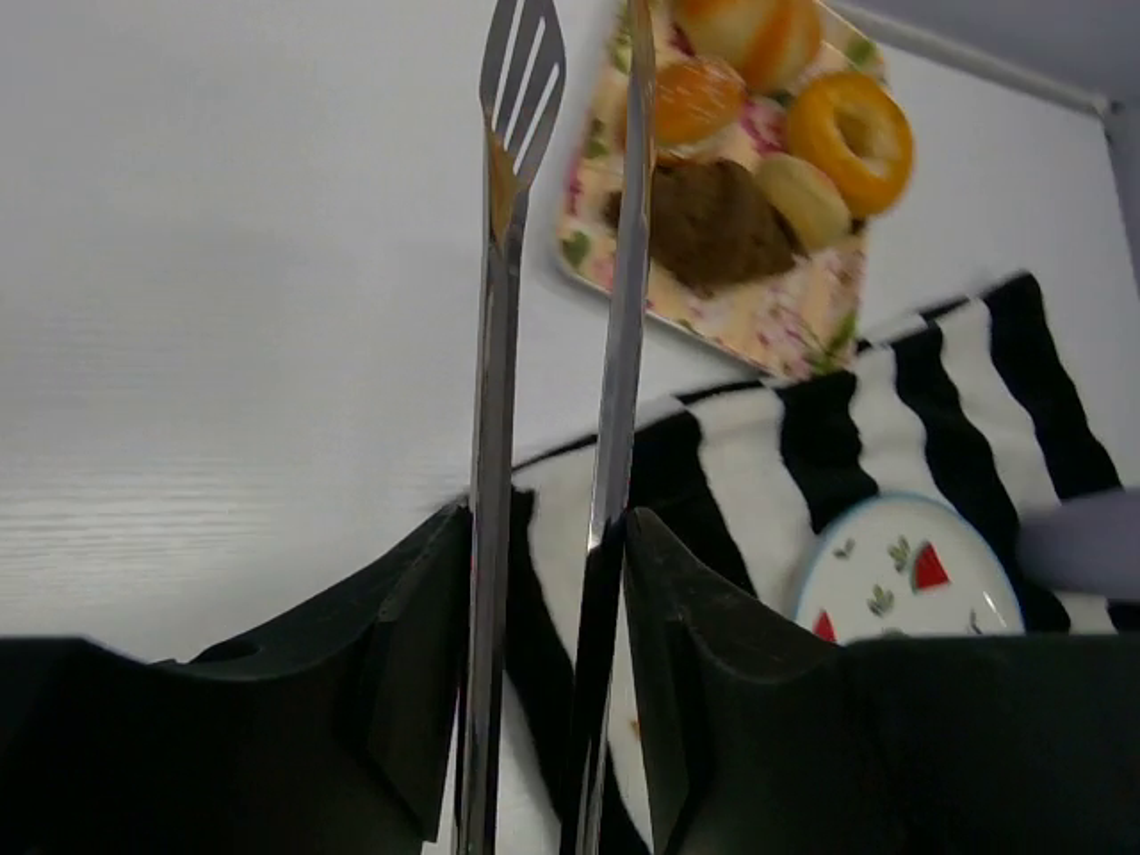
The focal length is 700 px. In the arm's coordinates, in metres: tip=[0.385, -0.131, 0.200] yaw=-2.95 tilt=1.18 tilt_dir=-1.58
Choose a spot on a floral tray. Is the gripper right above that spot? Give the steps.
Floral tray: pixel (789, 321)
Going straight down, the gripper lands at: (386, 564)
Gap right in the picture: about 0.241 m
Gap up in the picture: about 0.156 m
Picture right, in the arm's axes = (cos(yaw), sin(yaw)) = (cos(-2.95), sin(-2.95)) = (-0.982, -0.190)
Picture up, in the arm's axes = (-sin(yaw), cos(yaw)) = (0.190, -0.982)
Move = gap right * picture right + gap up * picture up = 0.241 * (-0.982, -0.190) + 0.156 * (0.190, -0.982) = (-0.207, -0.199) m
New position = tip + move = (0.385, -0.131) + (-0.207, -0.199) = (0.178, -0.330) m
Distance to move = sqrt((-0.207)^2 + (-0.199)^2) = 0.287 m
Lined up (within 0.02 m)? 0.287 >= 0.02, so no
